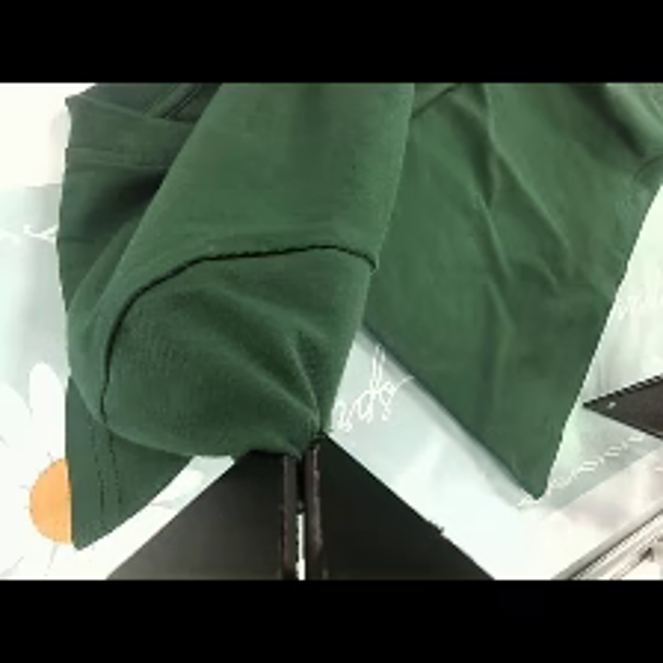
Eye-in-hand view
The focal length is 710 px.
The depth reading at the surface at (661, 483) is 58.6 centimetres.
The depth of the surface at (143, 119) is 29.4 centimetres.
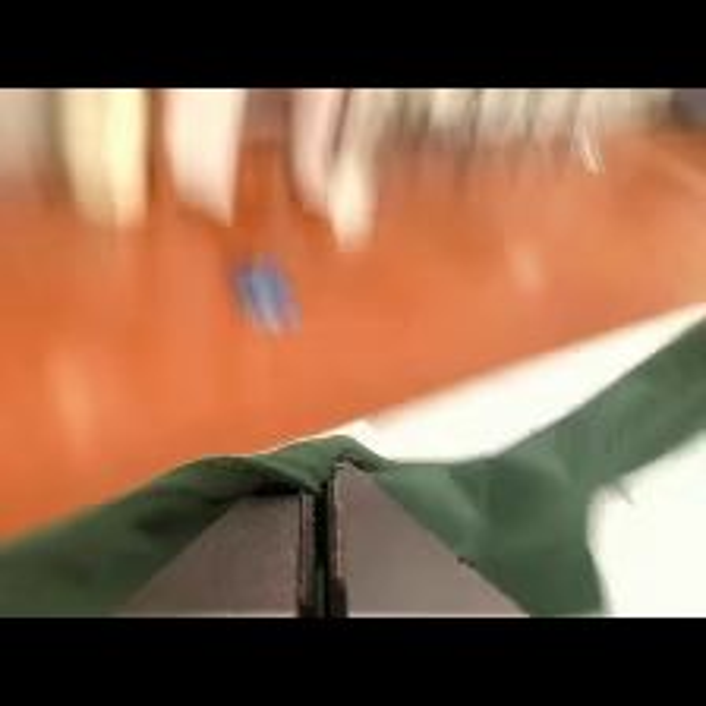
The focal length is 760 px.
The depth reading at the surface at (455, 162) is 80.0 centimetres.
